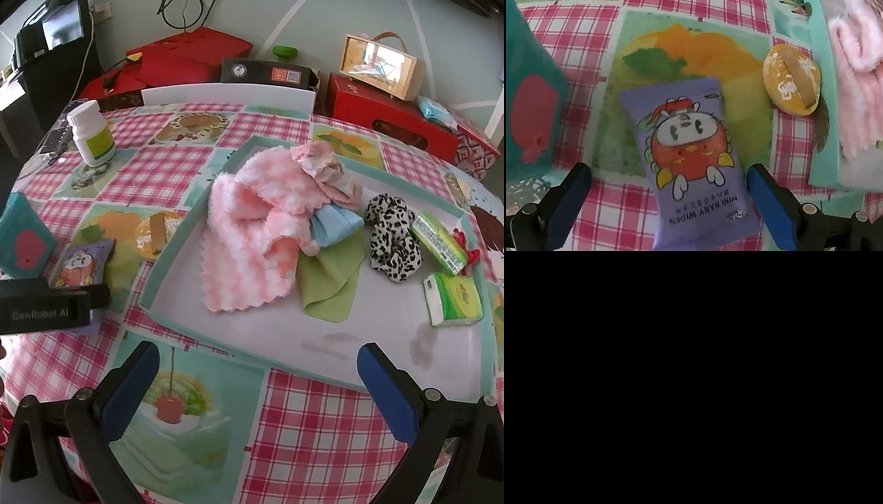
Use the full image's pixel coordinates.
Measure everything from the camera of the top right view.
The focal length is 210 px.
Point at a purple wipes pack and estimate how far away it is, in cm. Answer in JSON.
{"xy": [689, 164], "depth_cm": 10.3}
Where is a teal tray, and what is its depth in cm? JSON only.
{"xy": [825, 67], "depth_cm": 12.1}
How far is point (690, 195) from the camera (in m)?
0.10
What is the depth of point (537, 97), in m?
0.09
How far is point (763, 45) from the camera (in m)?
0.15
